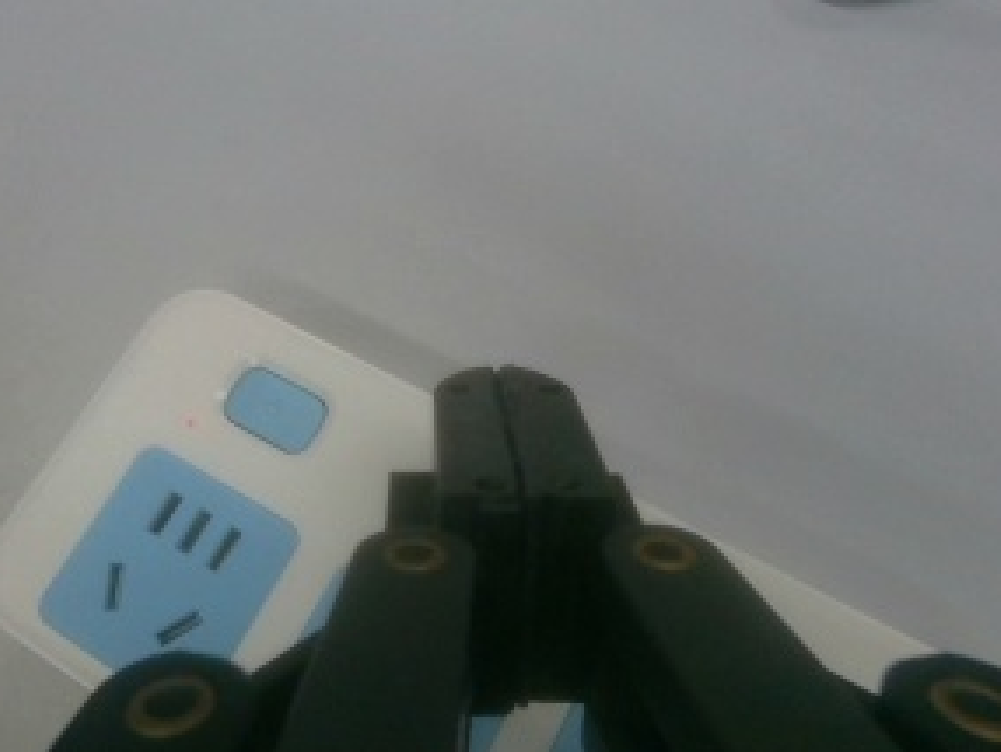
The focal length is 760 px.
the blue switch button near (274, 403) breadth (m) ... 0.01
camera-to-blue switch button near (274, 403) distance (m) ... 0.14
